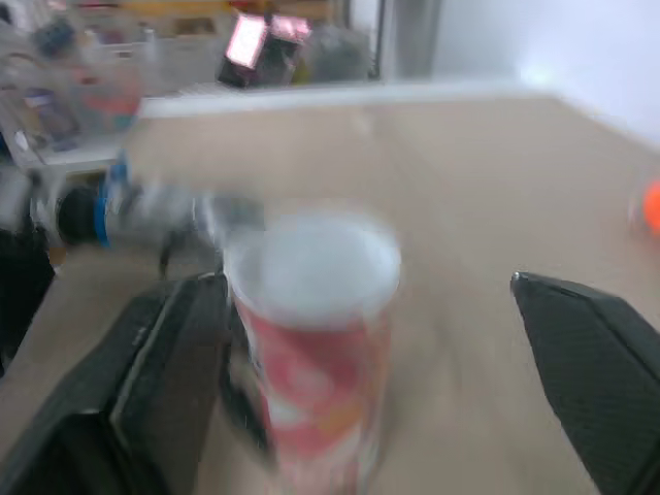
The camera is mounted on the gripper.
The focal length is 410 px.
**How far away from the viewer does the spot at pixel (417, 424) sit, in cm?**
25.1 cm

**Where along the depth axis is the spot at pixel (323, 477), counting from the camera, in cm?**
20.4 cm

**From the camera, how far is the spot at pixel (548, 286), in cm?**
8.9 cm

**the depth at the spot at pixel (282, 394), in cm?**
16.6 cm

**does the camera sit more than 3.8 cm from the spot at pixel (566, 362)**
Yes

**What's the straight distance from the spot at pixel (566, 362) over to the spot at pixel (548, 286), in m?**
0.017 m

